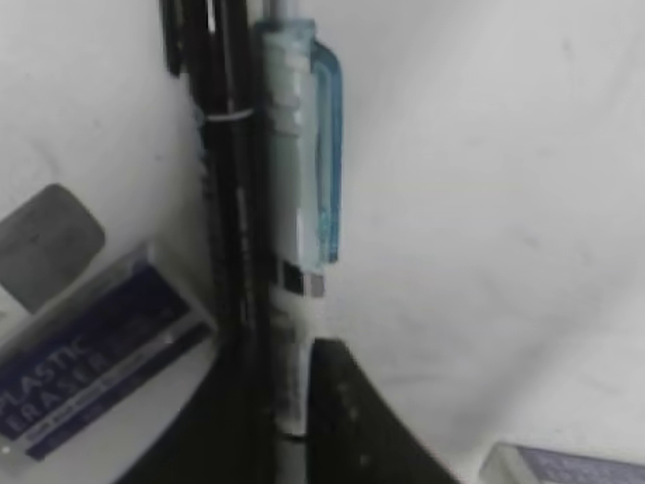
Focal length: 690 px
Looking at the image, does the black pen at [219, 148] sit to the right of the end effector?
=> no
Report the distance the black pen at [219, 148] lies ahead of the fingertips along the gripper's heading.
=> About 1.2 cm, forward only.
